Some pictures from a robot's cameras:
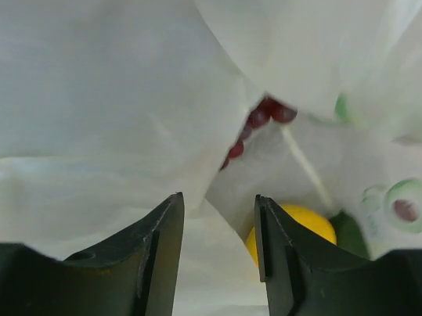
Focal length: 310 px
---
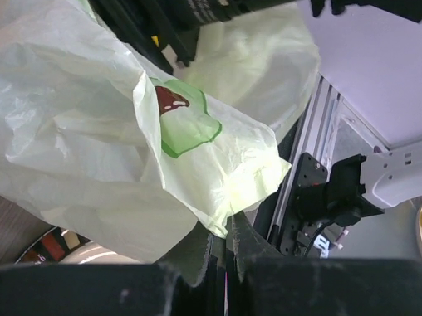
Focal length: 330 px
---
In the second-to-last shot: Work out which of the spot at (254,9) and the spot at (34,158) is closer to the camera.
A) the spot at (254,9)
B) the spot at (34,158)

B

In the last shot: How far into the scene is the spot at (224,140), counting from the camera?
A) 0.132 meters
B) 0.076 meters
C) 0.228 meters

A

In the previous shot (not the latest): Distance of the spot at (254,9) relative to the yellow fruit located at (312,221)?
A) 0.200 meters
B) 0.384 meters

A

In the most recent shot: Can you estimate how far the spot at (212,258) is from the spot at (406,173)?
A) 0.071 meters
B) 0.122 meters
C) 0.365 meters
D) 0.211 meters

C

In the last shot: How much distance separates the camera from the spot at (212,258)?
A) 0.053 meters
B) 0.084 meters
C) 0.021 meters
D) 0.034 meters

B

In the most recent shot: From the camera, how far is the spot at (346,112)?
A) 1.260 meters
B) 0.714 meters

B

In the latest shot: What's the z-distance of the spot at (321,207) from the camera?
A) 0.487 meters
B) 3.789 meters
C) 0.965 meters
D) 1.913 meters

A

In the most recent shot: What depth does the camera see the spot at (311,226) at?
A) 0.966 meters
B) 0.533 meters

B

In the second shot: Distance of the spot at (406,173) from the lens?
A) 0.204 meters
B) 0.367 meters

B

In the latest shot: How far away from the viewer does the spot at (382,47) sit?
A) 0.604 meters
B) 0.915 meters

A

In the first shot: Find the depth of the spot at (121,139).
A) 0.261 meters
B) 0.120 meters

A

